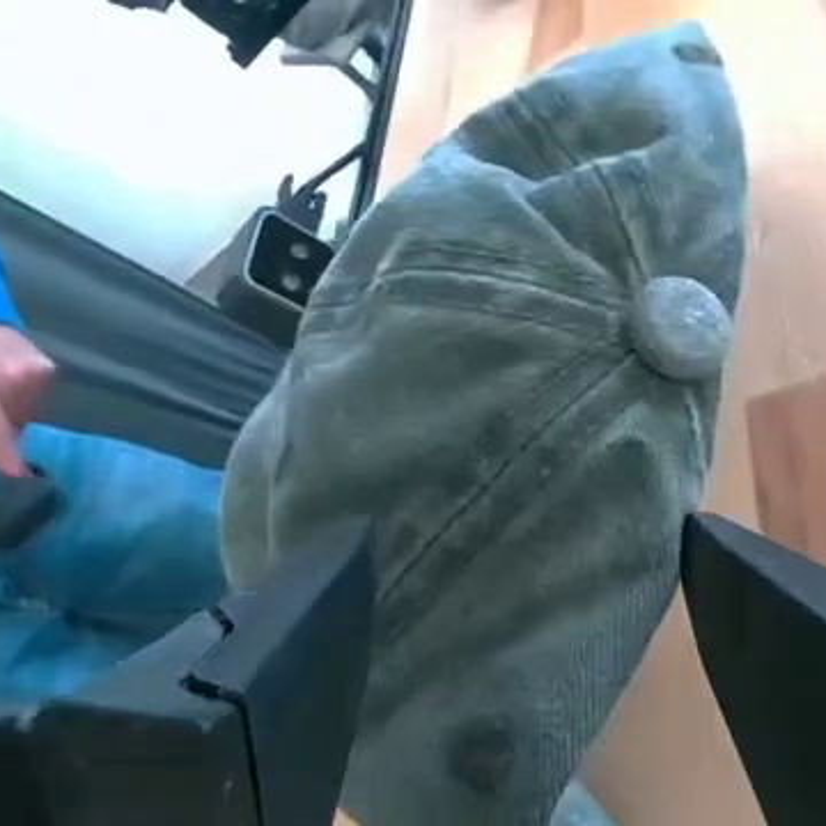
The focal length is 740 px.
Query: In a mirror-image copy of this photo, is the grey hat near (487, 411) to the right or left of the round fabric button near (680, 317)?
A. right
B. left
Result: A.
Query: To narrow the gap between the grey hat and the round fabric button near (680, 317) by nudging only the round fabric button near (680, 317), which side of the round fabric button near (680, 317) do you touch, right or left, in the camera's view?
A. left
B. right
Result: B.
